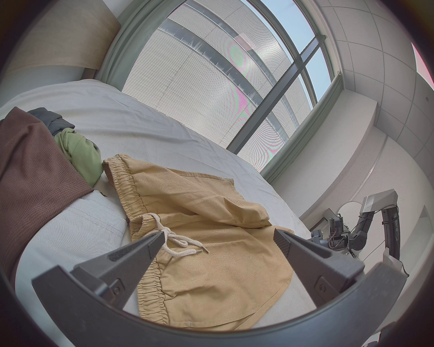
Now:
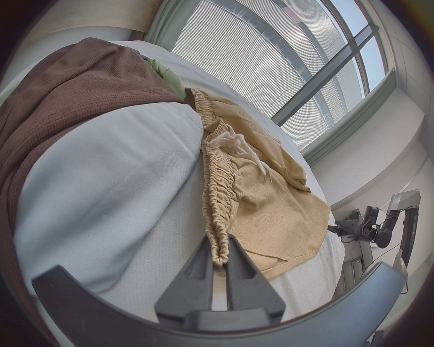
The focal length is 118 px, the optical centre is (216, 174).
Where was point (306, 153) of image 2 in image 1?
[266, 172]
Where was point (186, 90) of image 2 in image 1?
[103, 166]
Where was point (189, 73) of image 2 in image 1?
[128, 119]
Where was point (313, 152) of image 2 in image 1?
[272, 170]
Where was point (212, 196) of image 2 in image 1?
moved
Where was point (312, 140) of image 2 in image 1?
[272, 158]
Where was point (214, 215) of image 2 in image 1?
moved
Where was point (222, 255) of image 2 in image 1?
out of view
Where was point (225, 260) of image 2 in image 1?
out of view
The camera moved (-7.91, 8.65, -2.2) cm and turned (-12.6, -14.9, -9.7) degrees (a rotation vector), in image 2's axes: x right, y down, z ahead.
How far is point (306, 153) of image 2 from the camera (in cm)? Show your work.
Match in image 1: (266, 172)
Lens distortion: too large to triangulate
Depth by eye ≈ 155.1 cm
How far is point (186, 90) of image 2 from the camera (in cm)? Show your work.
Match in image 1: (103, 166)
Lens distortion: too large to triangulate
Depth by eye ≈ 19.5 cm
